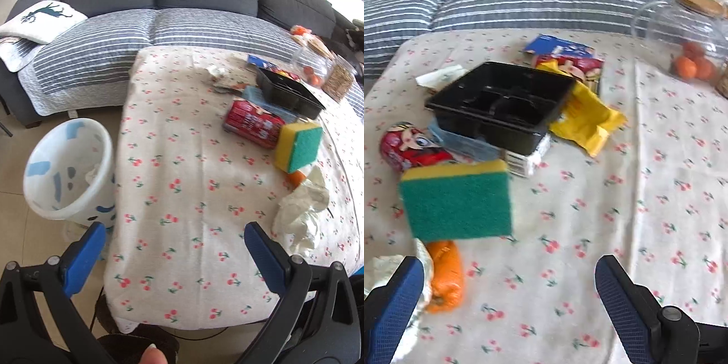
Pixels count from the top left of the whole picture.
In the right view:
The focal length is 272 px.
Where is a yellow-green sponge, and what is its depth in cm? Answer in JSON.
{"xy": [460, 200], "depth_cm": 20.8}
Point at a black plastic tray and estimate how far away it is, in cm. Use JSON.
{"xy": [504, 108], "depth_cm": 24.9}
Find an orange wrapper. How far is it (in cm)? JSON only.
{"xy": [445, 275], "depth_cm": 20.5}
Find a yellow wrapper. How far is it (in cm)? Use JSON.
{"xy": [588, 117], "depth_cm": 27.3}
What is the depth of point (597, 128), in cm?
26.5
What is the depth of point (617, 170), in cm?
25.8
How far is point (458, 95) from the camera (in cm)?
26.1
